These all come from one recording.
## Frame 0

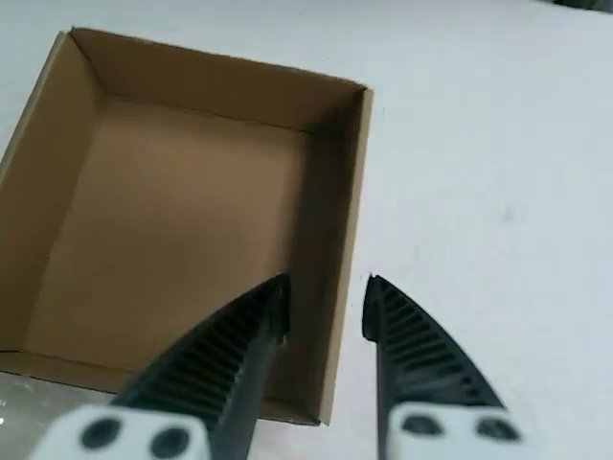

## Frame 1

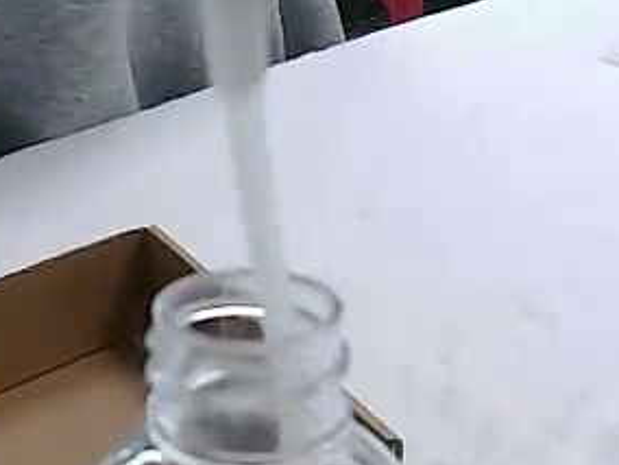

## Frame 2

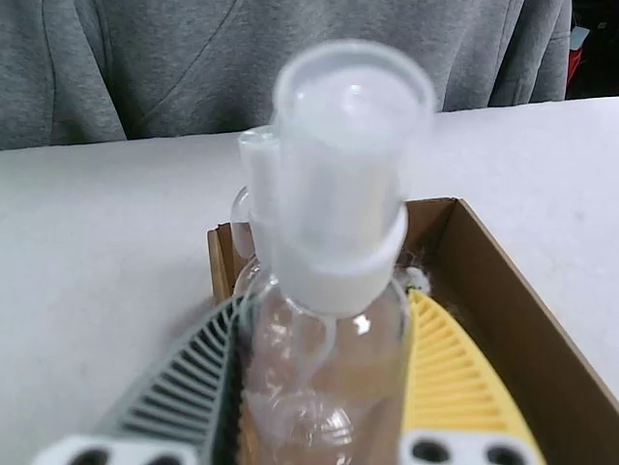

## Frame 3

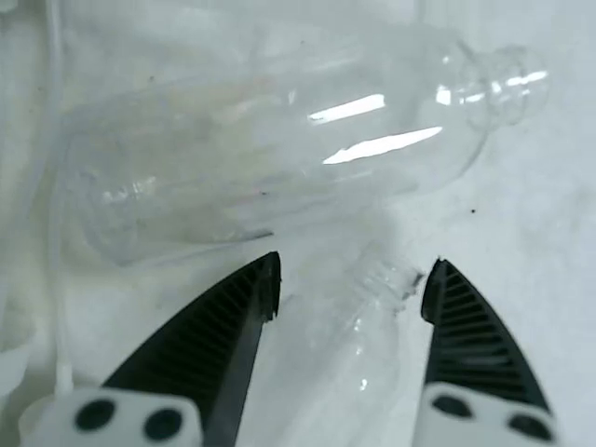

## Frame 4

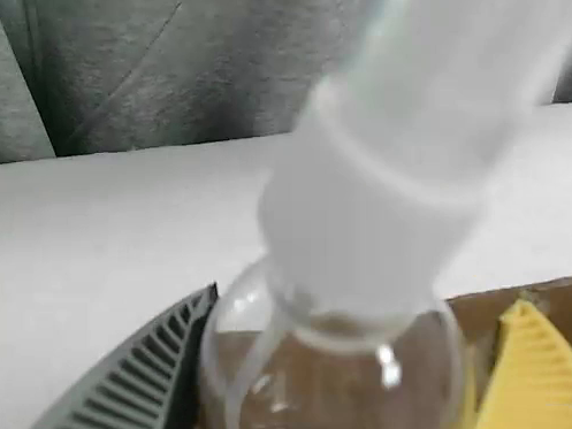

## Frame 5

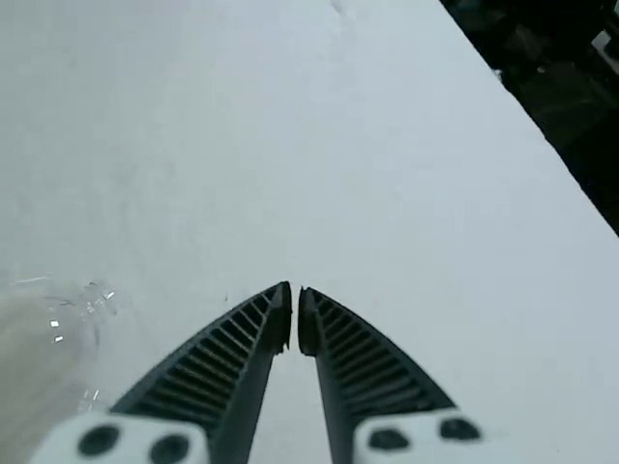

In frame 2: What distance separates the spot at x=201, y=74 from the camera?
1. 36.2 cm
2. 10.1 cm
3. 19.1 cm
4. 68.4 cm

1

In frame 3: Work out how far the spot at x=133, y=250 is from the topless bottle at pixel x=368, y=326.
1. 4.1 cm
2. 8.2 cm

2

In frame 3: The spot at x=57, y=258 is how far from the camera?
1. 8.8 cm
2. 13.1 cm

2

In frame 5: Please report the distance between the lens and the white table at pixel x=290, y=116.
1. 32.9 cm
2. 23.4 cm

1

